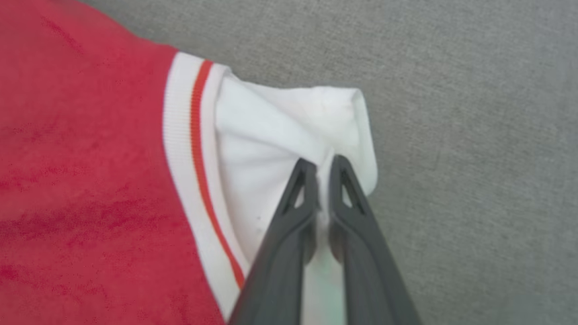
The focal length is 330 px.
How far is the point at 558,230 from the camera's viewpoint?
161 mm

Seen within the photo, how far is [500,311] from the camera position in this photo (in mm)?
155

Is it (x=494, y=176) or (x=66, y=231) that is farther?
(x=494, y=176)

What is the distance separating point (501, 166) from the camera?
0.166m

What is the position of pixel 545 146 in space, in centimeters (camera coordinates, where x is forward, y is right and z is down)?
(16.9, 14.3, -0.9)

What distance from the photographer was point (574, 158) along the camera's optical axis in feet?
0.554

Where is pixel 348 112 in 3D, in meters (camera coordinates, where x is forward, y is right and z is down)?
(0.118, 0.022, -0.019)

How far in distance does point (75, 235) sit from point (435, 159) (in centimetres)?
16.7

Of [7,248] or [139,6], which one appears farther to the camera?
[139,6]

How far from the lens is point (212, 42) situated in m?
0.175

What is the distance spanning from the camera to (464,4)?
0.185m

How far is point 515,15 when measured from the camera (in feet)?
0.609

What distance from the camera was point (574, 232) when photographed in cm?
16.2

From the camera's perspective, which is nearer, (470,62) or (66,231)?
(66,231)

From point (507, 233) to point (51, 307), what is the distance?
207 millimetres

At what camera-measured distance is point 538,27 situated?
18.5 centimetres

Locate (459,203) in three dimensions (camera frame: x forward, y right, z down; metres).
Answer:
(0.162, 0.087, 0.021)

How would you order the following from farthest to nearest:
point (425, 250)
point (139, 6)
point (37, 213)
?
point (139, 6) > point (425, 250) > point (37, 213)

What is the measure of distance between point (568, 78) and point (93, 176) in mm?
253

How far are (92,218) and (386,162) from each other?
0.432 feet

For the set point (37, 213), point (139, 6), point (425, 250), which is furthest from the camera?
point (139, 6)

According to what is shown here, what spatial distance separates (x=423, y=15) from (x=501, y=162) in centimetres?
9.5

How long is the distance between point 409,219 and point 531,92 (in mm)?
108
